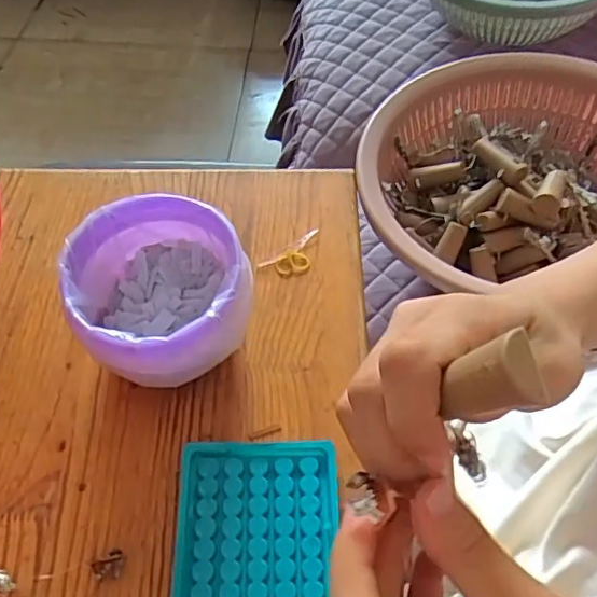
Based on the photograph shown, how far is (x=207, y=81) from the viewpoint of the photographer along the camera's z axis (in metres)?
1.44

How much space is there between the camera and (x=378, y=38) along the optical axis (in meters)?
0.77

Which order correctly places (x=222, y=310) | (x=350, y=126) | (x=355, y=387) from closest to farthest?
(x=355, y=387) → (x=222, y=310) → (x=350, y=126)

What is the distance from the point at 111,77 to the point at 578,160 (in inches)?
46.42

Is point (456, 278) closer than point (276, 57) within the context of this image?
Yes

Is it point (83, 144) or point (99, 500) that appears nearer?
point (99, 500)

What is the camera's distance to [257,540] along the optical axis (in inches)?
14.39

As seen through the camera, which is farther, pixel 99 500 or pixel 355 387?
pixel 99 500

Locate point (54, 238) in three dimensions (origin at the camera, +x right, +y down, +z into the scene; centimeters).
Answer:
(-19.4, -4.8, 48.0)

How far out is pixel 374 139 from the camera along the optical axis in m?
0.55

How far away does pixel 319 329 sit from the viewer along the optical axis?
444mm

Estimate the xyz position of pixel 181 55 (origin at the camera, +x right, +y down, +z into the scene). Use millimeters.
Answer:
(-288, -600, 1460)

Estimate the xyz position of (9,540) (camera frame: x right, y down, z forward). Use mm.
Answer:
(-170, 141, 367)

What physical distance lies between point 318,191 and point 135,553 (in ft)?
0.99

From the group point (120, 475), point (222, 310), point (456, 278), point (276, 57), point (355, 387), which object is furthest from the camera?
point (276, 57)

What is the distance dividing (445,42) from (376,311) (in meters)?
0.38

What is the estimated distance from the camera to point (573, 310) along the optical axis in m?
0.26

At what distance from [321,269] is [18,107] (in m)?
1.18

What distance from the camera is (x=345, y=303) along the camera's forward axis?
0.46 m

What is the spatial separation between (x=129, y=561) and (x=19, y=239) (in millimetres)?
264

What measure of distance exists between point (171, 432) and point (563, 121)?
46.8 centimetres

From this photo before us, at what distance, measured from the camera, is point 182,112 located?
1374 millimetres

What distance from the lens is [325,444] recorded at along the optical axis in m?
0.39
